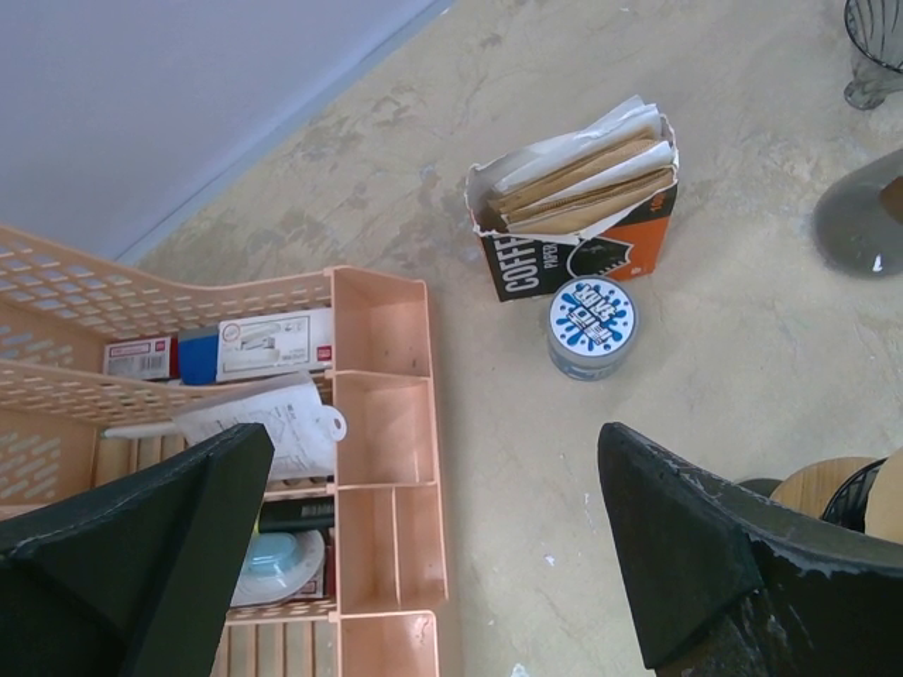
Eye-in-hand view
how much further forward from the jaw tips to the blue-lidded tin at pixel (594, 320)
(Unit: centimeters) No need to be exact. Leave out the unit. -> 19
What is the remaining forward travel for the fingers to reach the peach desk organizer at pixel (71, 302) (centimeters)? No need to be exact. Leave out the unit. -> 23
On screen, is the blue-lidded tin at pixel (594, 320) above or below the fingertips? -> Above.
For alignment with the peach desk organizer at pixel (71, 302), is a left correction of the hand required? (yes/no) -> Yes.
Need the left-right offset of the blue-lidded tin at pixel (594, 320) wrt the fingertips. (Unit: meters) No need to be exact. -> right 0.11
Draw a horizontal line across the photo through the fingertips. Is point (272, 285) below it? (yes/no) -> No.
